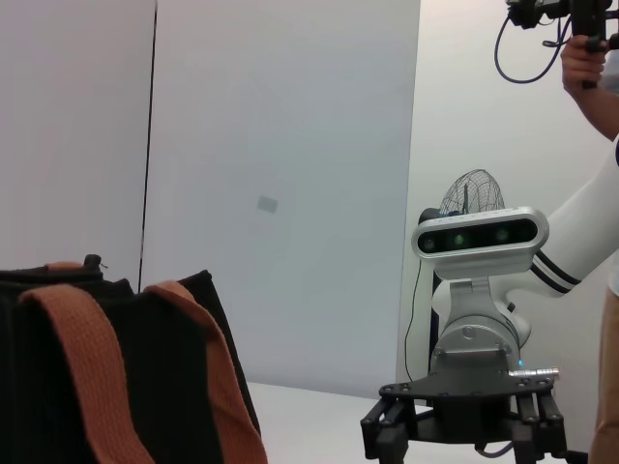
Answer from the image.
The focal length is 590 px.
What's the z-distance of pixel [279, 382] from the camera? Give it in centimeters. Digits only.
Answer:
84.6
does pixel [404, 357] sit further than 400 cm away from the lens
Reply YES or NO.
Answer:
NO
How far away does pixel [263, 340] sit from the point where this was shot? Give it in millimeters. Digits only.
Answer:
852
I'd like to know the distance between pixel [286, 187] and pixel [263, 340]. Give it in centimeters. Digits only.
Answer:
22.5
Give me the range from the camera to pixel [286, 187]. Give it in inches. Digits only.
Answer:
32.9
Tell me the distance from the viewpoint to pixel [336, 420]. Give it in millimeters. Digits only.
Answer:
711
